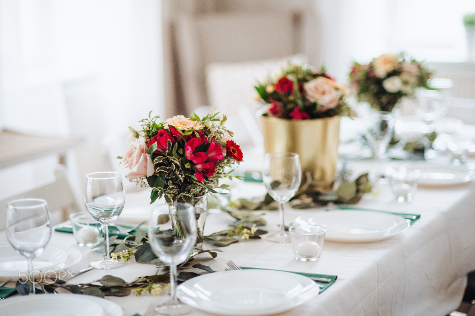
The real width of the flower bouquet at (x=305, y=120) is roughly 0.8 ft.
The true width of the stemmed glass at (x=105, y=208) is 0.2 ft.
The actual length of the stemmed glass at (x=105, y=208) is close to 0.6 ft.
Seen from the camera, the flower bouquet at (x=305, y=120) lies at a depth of 6.3 ft.
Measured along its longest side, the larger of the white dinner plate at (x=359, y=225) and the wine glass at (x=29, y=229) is the white dinner plate.
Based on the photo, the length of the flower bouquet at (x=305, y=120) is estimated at 1.1 ft.
